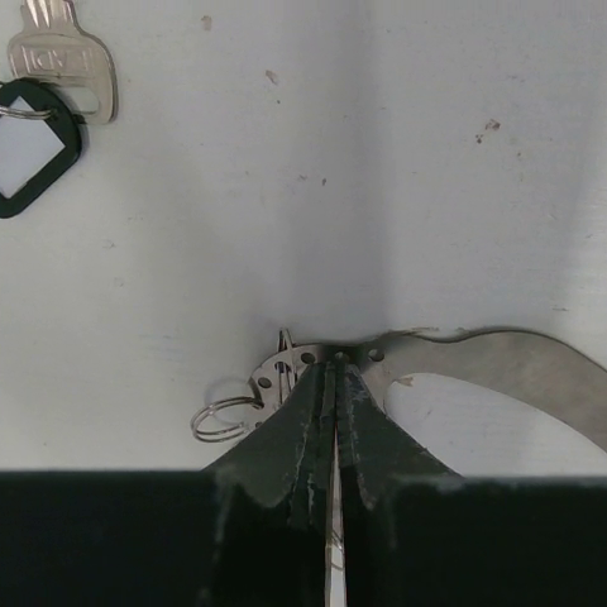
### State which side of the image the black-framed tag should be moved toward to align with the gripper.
Right.

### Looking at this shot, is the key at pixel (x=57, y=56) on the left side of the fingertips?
Yes.

